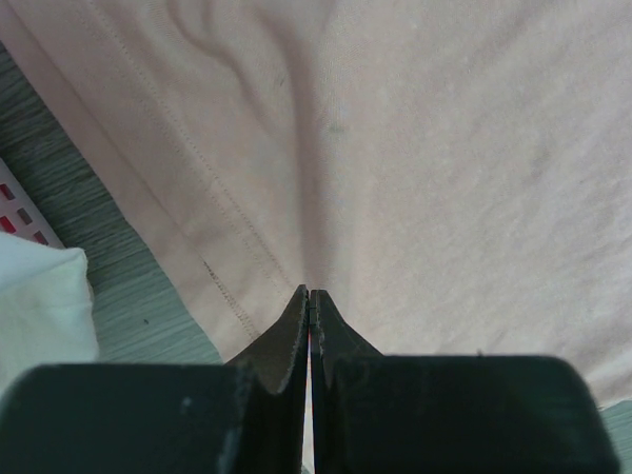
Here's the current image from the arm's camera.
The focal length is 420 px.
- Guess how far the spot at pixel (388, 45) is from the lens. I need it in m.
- Approximately 0.157m
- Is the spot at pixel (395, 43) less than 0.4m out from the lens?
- Yes
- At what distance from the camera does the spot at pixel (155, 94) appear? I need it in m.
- Approximately 0.165m
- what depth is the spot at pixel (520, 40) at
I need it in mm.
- Approximately 157mm
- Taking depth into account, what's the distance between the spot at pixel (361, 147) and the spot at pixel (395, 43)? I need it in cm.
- Approximately 4.1cm
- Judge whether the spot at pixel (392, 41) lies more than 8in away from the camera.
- No
